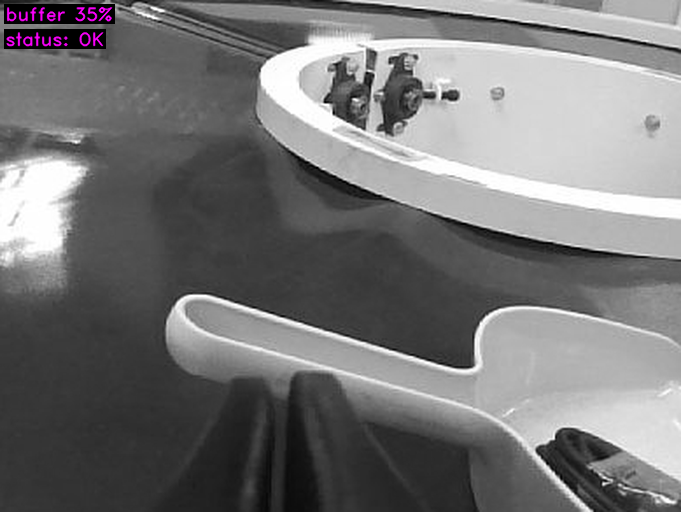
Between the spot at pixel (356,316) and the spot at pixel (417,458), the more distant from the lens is the spot at pixel (356,316).
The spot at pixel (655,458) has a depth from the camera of 0.419 m.
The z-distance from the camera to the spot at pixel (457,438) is 0.313 m.
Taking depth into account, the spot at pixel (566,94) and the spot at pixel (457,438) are 0.922 m apart.
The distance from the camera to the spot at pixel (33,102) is 0.777 m.
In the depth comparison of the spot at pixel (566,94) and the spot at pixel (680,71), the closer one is the spot at pixel (566,94).
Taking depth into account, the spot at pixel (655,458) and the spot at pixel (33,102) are 0.605 m apart.
